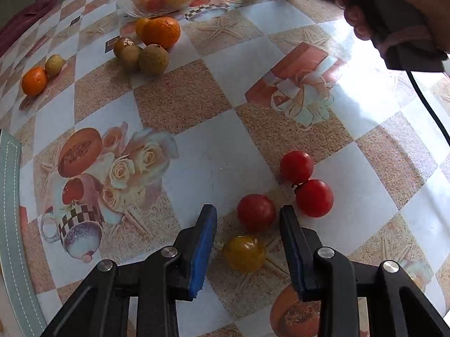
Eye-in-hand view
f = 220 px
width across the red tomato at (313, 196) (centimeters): 2.1
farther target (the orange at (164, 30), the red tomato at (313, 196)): orange
